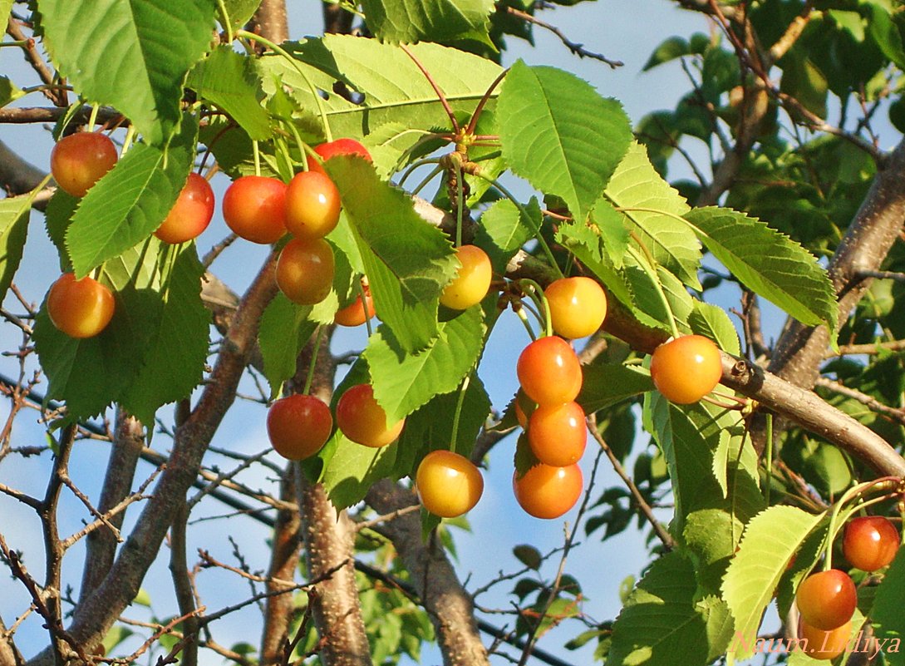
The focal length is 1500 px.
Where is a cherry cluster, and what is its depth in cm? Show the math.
Pixel: (556, 400)
Edges: (541, 518), (572, 277)
Span in the image = sqrt((572 - 541)^2 + (518 - 277)^2) = 243 px
True span ≈ 7.1 cm
Distance = focal length * true span / span in the image = 1500 * 7.1 / 243 = 43.8 cm
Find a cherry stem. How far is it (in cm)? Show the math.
Pixel: (301, 73)
Edges: (246, 30), (332, 140)
Span in the image = sqrt((332 - 246)^2 + (140 - 30)^2) = 140 px
True span ≈ 4.1 cm
Distance = focal length * true span / span in the image = 1500 * 4.1 / 140 = 43.9 cm
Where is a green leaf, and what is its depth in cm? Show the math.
Pixel: (383, 82)
Edges: (262, 70), (495, 93)
Span in the image = sqrt((495 - 262)^2 + (93 - 70)^2) = 234 px
True span ≈ 7.9 cm
Distance = focal length * true span / span in the image = 1500 * 7.9 / 234 = 50.6 cm
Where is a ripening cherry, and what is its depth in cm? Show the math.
Pixel: (189, 212)
Edges: (170, 243), (206, 180)
Span in the image = sqrt((206 - 170)^2 + (243 - 180)^2) = 73 px
True span ≈ 2.0 cm
Distance = focal length * true span / span in the image = 1500 * 2.0 / 73 = 41.1 cm
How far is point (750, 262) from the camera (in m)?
0.48
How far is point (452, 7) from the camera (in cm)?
46.8
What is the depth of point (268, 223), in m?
0.41
